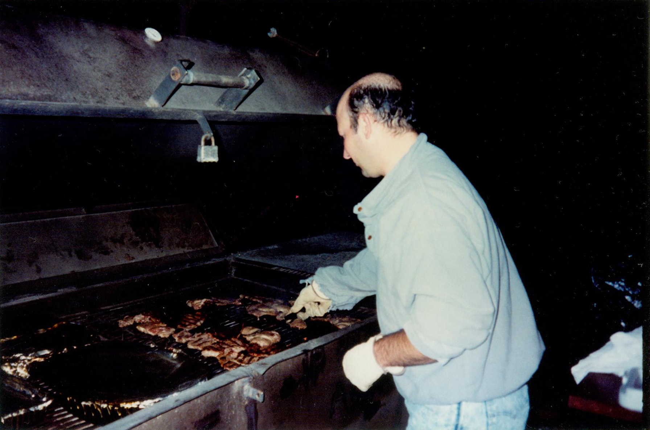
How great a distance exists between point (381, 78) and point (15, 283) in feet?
9.08

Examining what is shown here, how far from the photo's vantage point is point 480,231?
1.55 meters

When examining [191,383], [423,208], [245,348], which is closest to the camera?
[423,208]

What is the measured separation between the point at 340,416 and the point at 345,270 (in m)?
0.97

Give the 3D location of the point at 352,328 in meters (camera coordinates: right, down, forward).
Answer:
(0.18, 0.75, 2.59)

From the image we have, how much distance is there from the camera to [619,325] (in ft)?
14.7

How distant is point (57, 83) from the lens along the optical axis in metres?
1.61

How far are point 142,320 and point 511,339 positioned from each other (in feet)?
8.16

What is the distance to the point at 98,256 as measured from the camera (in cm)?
314

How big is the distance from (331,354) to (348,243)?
252 centimetres

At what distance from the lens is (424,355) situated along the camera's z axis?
156 centimetres

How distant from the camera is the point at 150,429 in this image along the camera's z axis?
1.57 m

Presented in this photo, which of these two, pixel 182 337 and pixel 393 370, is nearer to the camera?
pixel 393 370

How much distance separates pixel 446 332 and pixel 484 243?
382 mm

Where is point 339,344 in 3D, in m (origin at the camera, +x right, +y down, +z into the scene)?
(0.09, 0.80, 2.44)

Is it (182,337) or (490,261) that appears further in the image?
(182,337)

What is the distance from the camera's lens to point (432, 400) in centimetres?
175

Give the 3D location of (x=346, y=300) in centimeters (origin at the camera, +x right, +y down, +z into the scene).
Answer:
(14, 57, 266)

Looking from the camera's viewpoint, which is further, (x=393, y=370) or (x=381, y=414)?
(x=381, y=414)

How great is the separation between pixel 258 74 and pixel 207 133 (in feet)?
1.40

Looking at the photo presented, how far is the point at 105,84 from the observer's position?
5.72ft

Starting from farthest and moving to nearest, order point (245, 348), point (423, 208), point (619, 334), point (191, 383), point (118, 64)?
point (619, 334)
point (245, 348)
point (191, 383)
point (118, 64)
point (423, 208)

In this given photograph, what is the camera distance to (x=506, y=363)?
1.75 meters
